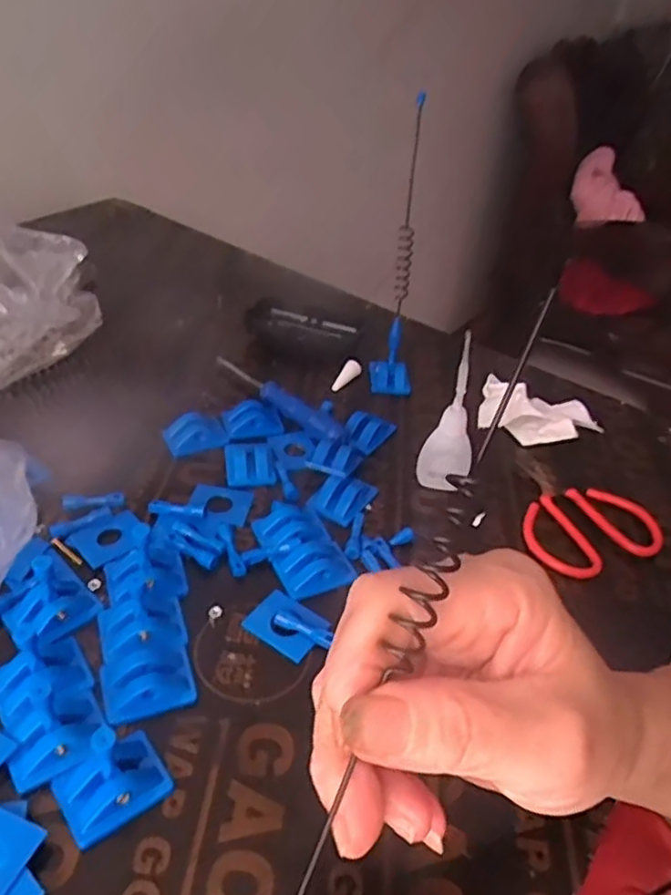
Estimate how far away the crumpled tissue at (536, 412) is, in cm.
53.9
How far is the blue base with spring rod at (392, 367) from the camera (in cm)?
53.4
